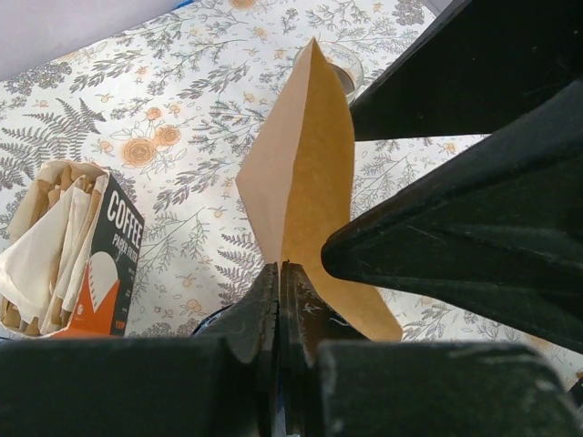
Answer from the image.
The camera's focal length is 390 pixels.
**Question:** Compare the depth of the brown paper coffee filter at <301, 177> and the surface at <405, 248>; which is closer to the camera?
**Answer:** the surface at <405, 248>

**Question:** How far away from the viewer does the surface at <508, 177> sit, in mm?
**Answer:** 72 millimetres

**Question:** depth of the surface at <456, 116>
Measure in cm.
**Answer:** 14.9 centimetres

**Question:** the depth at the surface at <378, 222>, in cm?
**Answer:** 9.5 centimetres

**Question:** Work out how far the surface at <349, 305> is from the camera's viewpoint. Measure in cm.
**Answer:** 14.4 centimetres

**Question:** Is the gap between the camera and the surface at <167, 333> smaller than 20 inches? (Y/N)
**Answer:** Y

